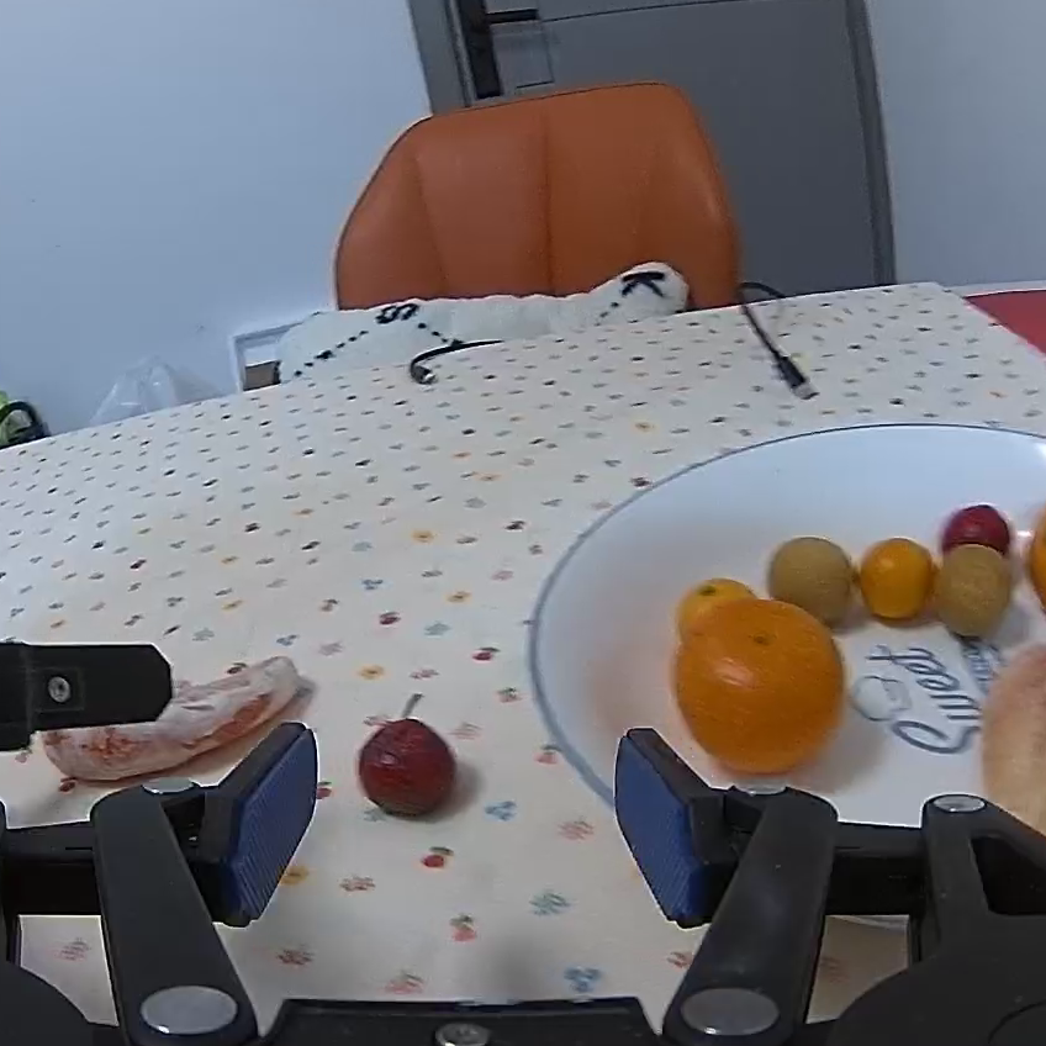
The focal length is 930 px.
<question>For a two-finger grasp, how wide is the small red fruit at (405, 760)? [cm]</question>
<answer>2.5 centimeters</answer>
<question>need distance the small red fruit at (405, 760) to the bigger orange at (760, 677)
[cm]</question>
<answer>9.1 centimeters</answer>
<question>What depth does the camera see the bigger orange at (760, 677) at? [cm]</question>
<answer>19.7 centimeters</answer>
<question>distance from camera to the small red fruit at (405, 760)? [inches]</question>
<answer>9.0 inches</answer>
